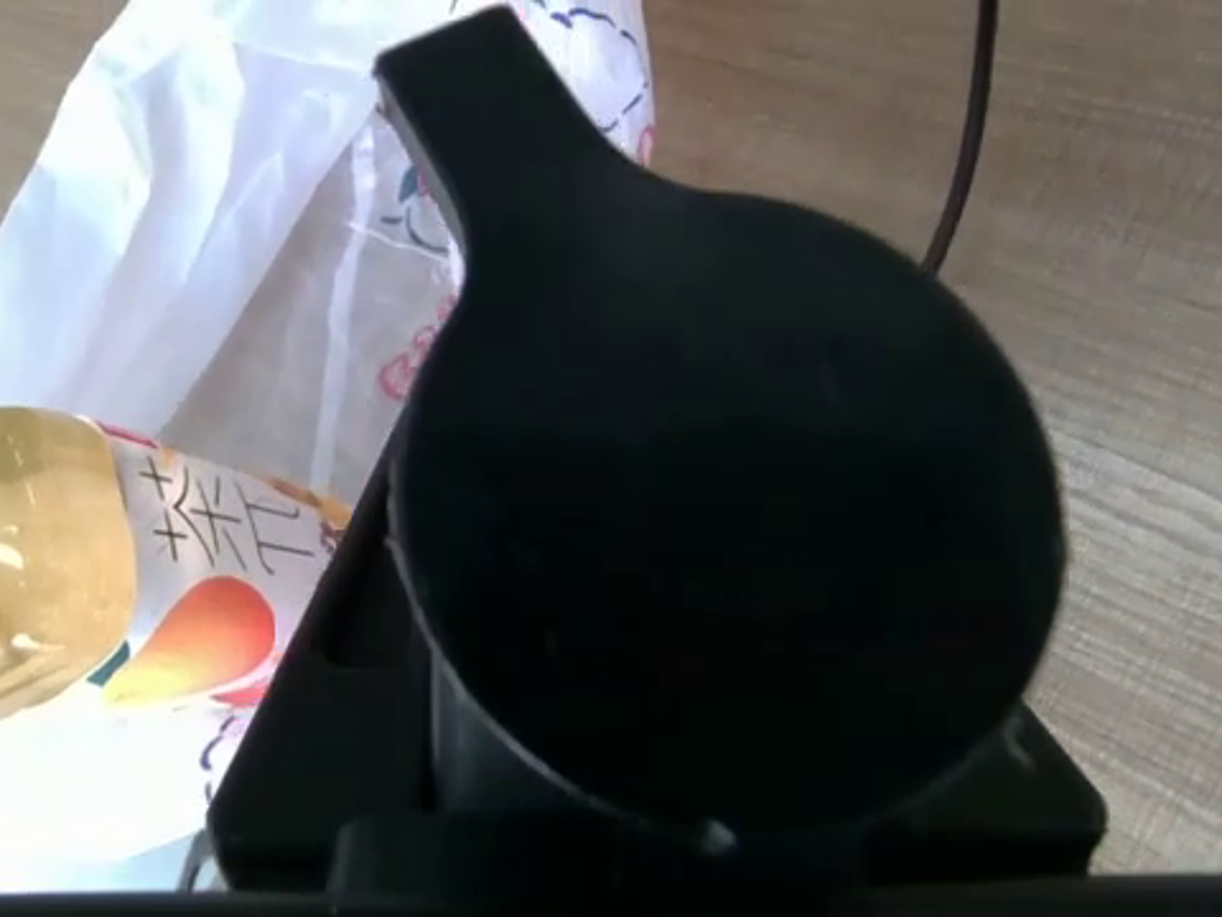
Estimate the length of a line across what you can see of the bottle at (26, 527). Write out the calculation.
Physical span: about 6.5 cm
Endpoints: (26, 408), (26, 709)
Span in the image = 709 - 408 = 301 px
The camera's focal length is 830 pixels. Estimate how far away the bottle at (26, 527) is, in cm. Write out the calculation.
Depth = focal length * physical span / span in the image = 830 * 6.5 / 301 = 17.9 cm
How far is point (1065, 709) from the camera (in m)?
0.208
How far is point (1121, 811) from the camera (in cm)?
19.8
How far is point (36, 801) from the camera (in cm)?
21.6
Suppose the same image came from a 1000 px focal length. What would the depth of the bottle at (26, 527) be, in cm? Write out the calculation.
Depth = focal length * physical span / span in the image = 1000 * 6.5 / 301 = 21.6 cm
